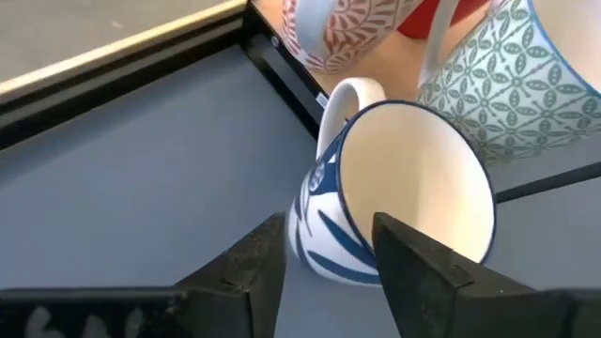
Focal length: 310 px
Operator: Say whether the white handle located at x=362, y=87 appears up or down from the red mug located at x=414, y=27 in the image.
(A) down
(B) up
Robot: (A) down
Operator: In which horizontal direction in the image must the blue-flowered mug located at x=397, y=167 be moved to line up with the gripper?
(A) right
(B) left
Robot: (B) left
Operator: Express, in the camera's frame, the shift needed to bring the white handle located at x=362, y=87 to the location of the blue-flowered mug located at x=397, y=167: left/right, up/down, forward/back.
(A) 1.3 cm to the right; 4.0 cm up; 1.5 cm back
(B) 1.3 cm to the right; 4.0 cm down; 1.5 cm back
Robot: (B) 1.3 cm to the right; 4.0 cm down; 1.5 cm back
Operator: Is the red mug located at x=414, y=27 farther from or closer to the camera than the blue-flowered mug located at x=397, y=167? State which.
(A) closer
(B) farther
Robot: (B) farther
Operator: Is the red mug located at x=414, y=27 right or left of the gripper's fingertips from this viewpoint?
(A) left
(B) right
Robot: (B) right
